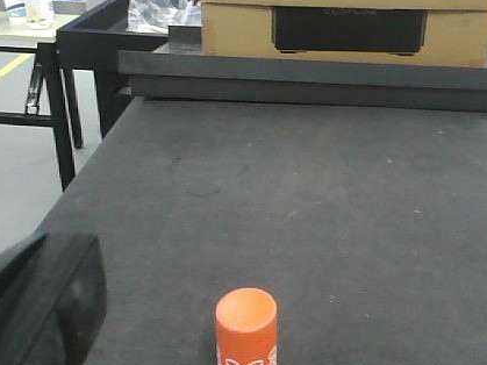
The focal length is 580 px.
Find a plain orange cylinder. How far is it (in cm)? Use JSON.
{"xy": [245, 310], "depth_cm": 41.8}
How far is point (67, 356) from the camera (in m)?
0.092
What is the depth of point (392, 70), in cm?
88.4
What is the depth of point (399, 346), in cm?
49.0
